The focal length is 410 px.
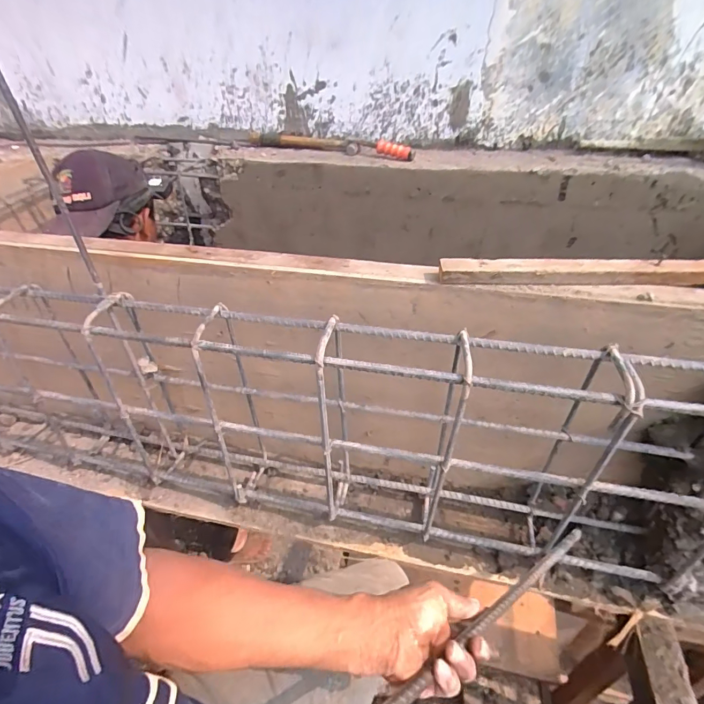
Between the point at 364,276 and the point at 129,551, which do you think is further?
the point at 364,276

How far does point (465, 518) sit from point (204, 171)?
1.092 metres

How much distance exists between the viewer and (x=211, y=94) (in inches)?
44.74

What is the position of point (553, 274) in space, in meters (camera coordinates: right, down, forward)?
(0.251, -0.097, 0.509)

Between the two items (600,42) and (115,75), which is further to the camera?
(115,75)

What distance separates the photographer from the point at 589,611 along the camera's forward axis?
145.7cm

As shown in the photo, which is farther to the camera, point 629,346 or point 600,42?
point 600,42

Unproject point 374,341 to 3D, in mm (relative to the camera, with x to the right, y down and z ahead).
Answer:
(32, -16, 585)

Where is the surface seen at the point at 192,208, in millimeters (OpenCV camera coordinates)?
(-553, -499, 1397)

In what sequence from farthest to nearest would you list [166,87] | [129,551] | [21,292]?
[166,87] > [21,292] > [129,551]

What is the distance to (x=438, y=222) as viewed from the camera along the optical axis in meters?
1.032

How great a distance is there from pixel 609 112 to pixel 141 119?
52.21 inches

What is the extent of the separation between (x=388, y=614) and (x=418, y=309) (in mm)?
350

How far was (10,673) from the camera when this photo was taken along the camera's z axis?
0.186 m

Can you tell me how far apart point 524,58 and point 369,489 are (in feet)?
3.296

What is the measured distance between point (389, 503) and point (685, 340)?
0.493m

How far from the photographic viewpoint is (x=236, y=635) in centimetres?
37.0

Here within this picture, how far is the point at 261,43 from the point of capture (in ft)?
3.388

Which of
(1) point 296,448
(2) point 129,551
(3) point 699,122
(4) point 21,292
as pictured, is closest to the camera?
(2) point 129,551

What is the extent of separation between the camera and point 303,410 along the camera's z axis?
0.734 m

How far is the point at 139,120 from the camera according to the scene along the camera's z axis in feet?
4.154

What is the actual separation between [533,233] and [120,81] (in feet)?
4.128

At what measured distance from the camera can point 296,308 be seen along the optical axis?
1.904 ft
